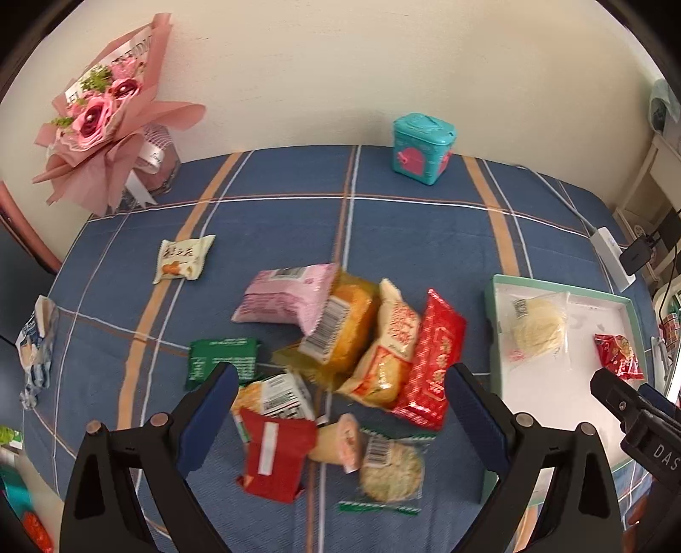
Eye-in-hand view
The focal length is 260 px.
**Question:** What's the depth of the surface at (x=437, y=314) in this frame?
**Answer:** 220 millimeters

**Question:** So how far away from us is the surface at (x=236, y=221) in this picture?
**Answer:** 326 millimeters

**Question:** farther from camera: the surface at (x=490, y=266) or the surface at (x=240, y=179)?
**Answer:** the surface at (x=240, y=179)

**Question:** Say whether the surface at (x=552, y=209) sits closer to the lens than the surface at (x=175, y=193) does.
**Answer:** yes

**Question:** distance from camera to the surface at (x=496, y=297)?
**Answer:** 221 millimeters

